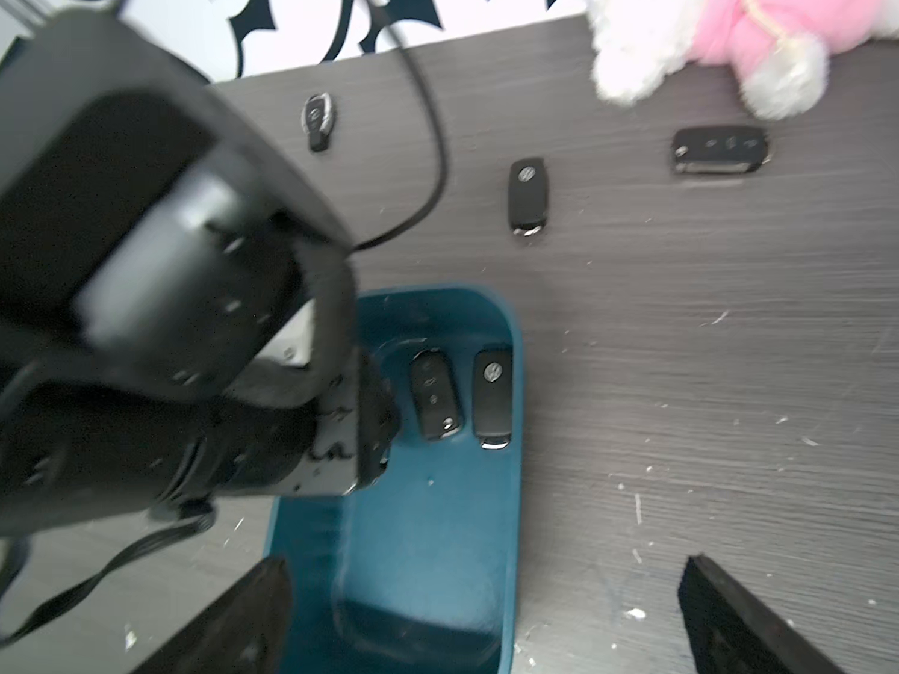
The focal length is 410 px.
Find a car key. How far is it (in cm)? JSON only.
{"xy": [709, 150], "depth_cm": 31.4}
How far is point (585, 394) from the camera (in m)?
0.30
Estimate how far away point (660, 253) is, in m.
0.32
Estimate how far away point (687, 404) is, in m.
0.28
